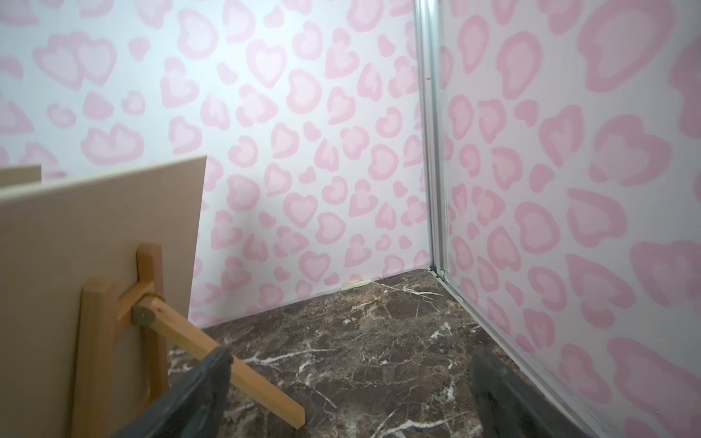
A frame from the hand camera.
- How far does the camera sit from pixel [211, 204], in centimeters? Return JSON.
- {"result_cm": 50.0}
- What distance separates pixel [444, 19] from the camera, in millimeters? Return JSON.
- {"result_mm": 437}
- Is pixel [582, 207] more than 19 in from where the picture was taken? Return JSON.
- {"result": false}
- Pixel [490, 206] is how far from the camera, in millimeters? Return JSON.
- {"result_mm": 425}
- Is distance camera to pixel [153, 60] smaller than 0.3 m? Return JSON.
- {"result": false}
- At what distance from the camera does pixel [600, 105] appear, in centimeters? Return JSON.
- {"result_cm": 24.9}
